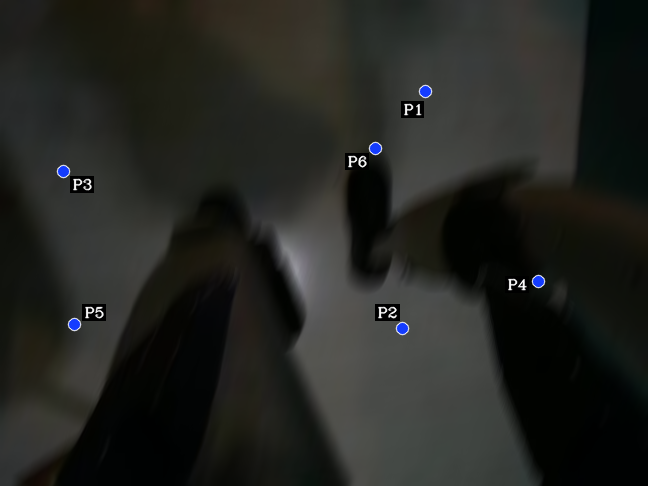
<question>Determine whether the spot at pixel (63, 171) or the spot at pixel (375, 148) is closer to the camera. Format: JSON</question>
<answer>{"estimate": "spot at pixel (63, 171)"}</answer>
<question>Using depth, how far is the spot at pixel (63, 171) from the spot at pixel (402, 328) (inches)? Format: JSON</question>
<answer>{"estimate_in": 21.8}</answer>
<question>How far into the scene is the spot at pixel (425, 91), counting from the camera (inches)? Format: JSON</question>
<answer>{"estimate_in": 24.5}</answer>
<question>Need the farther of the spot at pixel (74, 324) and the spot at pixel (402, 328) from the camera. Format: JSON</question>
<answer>{"estimate": "spot at pixel (402, 328)"}</answer>
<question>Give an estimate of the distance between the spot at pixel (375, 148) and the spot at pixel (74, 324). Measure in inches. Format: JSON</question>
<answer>{"estimate_in": 19.6}</answer>
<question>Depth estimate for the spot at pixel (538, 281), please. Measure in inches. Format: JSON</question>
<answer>{"estimate_in": 10.7}</answer>
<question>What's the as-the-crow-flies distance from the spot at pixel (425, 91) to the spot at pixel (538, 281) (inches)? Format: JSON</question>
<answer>{"estimate_in": 17.1}</answer>
